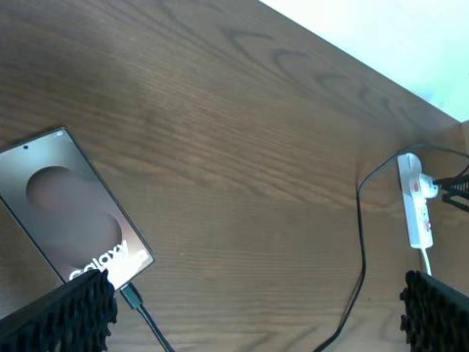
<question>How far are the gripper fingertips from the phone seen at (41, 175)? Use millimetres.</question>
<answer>284 millimetres away.</answer>
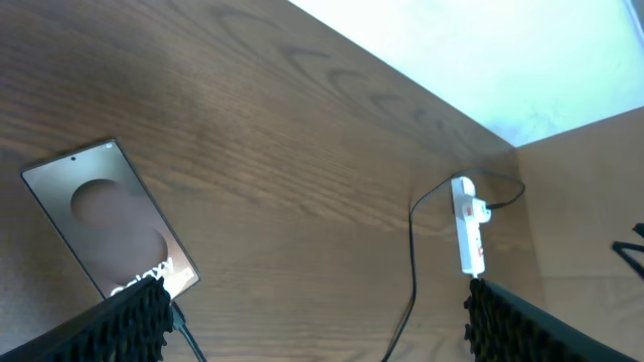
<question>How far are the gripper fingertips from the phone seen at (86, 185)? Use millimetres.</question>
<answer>290 millimetres away.</answer>
